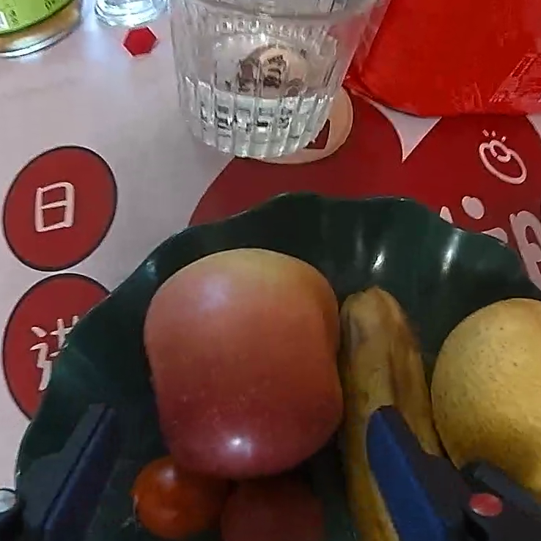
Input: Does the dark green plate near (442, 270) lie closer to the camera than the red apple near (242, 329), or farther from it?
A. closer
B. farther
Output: B. farther
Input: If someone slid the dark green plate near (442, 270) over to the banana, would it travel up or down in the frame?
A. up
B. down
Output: B. down
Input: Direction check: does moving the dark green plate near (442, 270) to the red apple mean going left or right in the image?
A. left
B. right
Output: A. left
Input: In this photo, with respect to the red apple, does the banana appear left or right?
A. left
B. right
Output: B. right
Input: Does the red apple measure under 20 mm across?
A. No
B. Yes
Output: A. No
